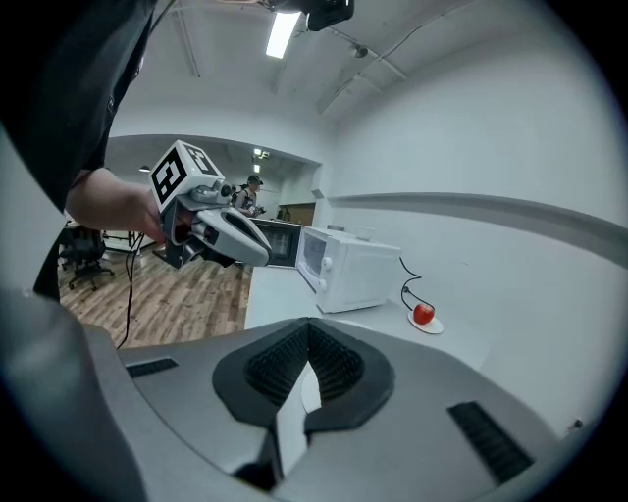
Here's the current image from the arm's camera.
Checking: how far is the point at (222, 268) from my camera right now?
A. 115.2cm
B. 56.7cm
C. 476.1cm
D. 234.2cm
D.

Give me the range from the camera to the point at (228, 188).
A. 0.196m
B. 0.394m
A.

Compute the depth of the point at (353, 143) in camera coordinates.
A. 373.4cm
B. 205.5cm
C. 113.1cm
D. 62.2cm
B.

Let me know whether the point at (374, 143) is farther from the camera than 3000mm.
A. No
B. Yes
A.

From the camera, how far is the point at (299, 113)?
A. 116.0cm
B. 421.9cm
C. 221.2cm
C.

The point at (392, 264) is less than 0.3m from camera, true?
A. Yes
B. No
B.

